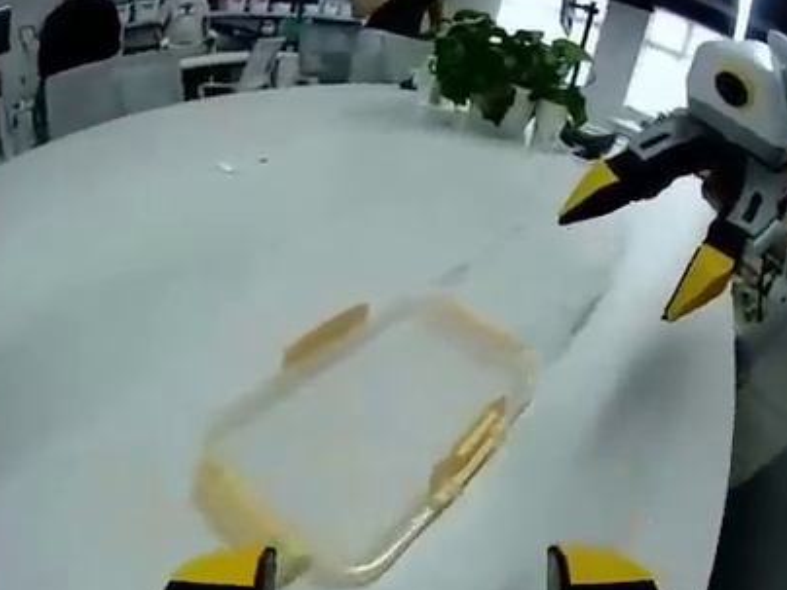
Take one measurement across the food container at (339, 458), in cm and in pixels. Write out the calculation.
Physical size ≈ 10.9 cm
Opposite edges: (284, 353), (443, 512)
Size in pixels = √((443 − 284)² + (512 − 353)²) = 225 px
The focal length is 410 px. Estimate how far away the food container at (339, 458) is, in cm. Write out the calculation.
Depth = focal length × physical size ÷ size in pixels = 410 × 10.9 ÷ 225 = 19.9 cm
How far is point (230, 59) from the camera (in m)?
2.193
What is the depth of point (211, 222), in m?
0.329
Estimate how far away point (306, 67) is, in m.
2.353
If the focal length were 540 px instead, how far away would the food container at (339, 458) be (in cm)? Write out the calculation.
Depth = focal length × physical size ÷ size in pixels = 540 × 10.9 ÷ 225 = 26.2 cm
